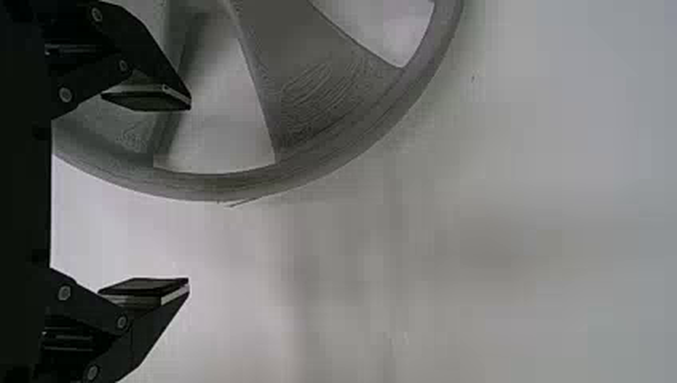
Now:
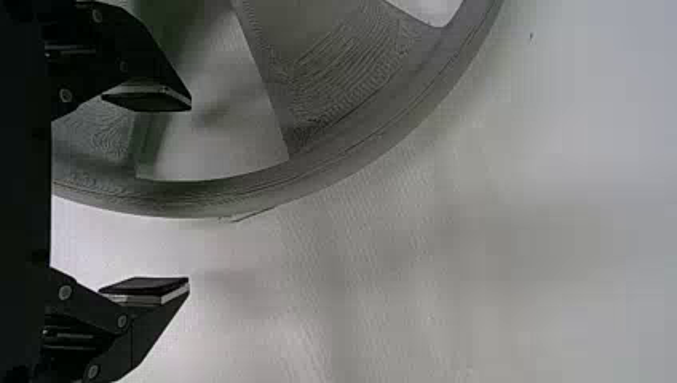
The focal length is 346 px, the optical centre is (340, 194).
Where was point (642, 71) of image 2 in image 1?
[555, 112]
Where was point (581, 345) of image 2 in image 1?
[491, 320]
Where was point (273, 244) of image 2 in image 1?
[259, 227]
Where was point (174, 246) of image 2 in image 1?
[181, 223]
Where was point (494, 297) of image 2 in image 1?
[427, 279]
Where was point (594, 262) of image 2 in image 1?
[506, 258]
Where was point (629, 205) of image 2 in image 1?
[537, 215]
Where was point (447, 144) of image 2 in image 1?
[400, 158]
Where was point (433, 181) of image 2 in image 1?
[386, 186]
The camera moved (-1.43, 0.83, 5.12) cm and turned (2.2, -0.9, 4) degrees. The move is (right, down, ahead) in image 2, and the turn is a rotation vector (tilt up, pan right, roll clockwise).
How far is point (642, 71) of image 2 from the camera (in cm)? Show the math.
Same point in image 1: (555, 112)
Lens distortion: small
Without the rotation = (555, 112) rotated by (-2.2, 0.9, -4) degrees = (555, 110)
Shift in x = 555 - 642 = -87 px
Pixels from centre = 555 - 340 = 215 px
Depth = (focal length × move right - pixels from centre × move ahead) / shift = (346 × (-1.43) - 215 × 5.12) / (-87) = (-494.78 - 1100.8) / (-87) = -1595.58 / (-87) = 18.3 cm
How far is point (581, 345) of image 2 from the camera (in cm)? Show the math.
Same point in image 1: (491, 320)
Lens distortion: small
Without the rotation = (491, 320) rotated by (-2.2, 0.9, -4) degrees = (509, 325)
Shift in x = 509 - 581 = -72 px
Pixels from centre = 509 - 340 = 169 px
Depth = (focal length × move right - pixels from centre × move ahead) / shift = (346 × (-1.43) - 169 × 5.12) / (-72) = (-494.78 - 865.28) / (-72) = -1360.06 / (-72) = 18.9 cm
